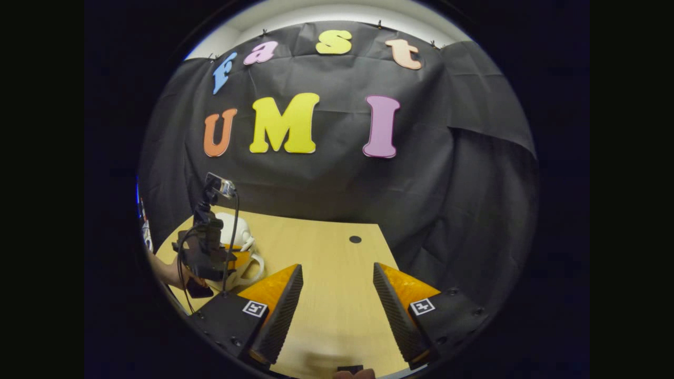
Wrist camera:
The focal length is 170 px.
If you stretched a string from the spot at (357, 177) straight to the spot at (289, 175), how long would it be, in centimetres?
around 31.9 cm

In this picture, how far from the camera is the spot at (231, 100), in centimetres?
around 62.3 cm

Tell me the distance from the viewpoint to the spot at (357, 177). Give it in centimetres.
around 79.1 cm

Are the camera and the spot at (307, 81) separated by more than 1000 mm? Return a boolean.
false

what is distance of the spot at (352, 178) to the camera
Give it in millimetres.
around 791 mm

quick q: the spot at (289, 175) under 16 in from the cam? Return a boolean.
false

